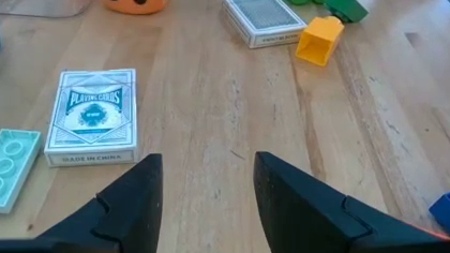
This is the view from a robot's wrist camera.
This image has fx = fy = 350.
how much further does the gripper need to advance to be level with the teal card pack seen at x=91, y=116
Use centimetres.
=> Roughly 15.2cm
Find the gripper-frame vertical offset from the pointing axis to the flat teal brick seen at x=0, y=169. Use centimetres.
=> Down by 7.0cm
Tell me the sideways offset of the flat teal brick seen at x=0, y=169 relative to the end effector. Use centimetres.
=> Left by 13.1cm
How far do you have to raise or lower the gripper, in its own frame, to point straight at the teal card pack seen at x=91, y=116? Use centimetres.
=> Down by 4.6cm
